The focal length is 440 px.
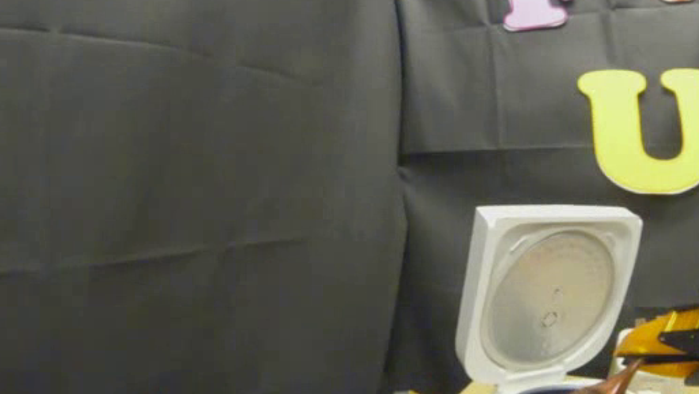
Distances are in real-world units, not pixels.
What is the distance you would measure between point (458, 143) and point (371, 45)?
39.6 cm

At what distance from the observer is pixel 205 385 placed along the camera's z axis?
29.02 inches

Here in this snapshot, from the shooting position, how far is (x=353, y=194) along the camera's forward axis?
1076mm

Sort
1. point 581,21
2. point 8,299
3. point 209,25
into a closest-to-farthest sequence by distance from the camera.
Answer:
point 8,299, point 209,25, point 581,21

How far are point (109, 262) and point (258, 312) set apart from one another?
350 millimetres

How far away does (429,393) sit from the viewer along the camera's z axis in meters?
1.088

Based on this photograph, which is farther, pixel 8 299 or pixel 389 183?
pixel 389 183

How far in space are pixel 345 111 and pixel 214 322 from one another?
2.123 ft

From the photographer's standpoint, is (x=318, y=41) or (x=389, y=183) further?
(x=389, y=183)

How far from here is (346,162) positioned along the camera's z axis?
1065 millimetres

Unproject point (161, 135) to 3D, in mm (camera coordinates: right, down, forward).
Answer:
(-310, -119, 669)

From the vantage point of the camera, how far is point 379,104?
117.3cm

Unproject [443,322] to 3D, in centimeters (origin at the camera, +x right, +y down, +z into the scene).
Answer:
(25.8, 37.3, 109.6)

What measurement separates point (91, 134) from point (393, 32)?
3.263 feet

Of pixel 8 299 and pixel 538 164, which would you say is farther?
pixel 538 164

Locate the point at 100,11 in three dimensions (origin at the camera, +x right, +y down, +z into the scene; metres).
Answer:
(-0.390, -0.351, 0.561)

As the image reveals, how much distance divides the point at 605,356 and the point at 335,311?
682 mm

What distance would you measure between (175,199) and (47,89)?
0.303 meters

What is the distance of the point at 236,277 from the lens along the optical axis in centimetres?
80.5

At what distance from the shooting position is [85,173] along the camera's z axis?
560mm

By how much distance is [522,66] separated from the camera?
1013mm

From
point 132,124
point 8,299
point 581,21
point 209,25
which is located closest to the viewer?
point 8,299

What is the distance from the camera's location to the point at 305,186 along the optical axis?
3.142 feet
